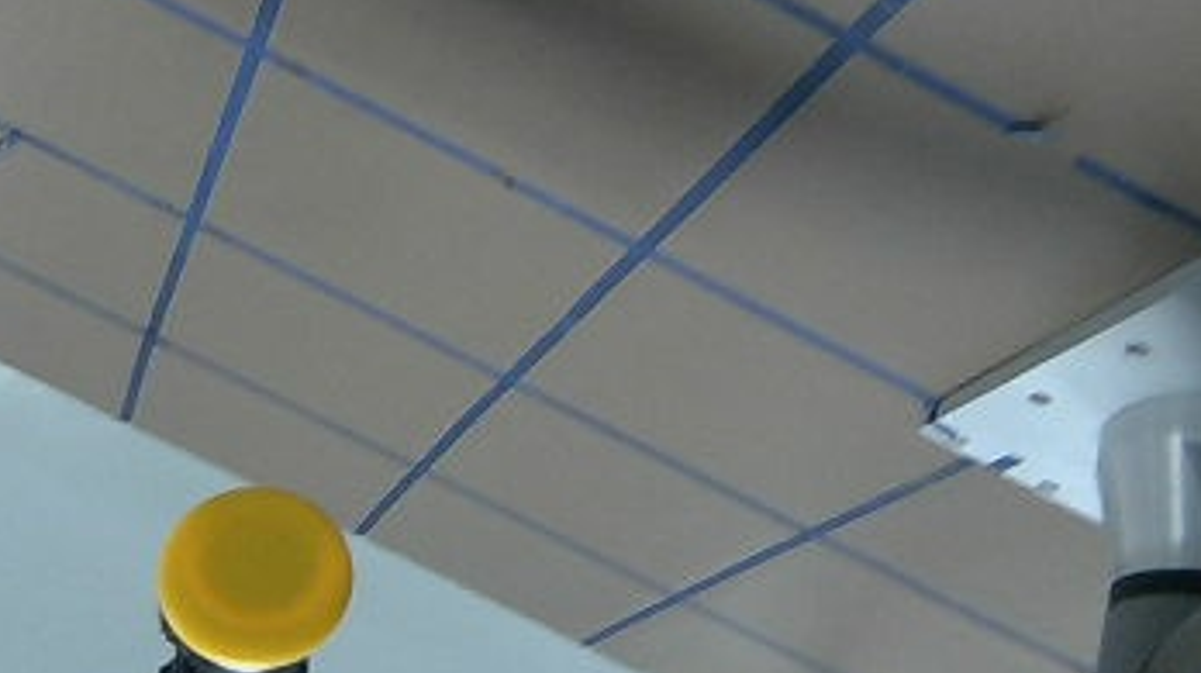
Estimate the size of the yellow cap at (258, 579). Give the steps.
Actual size ≈ 5.7 cm
Endpoints: (160, 579), (350, 579)
Size in pixels = 350 − 160 = 190 px
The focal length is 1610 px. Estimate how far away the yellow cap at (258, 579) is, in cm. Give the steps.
Depth = focal length × actual size ÷ size in pixels = 1610 × 5.7 ÷ 190 = 48.3 cm
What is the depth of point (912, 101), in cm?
70.6
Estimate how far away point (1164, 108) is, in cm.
65.2
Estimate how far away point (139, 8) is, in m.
0.87
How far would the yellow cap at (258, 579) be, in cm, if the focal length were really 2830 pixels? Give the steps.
Depth = focal length × actual size ÷ size in pixels = 2830 × 5.7 ÷ 190 = 84.9 cm
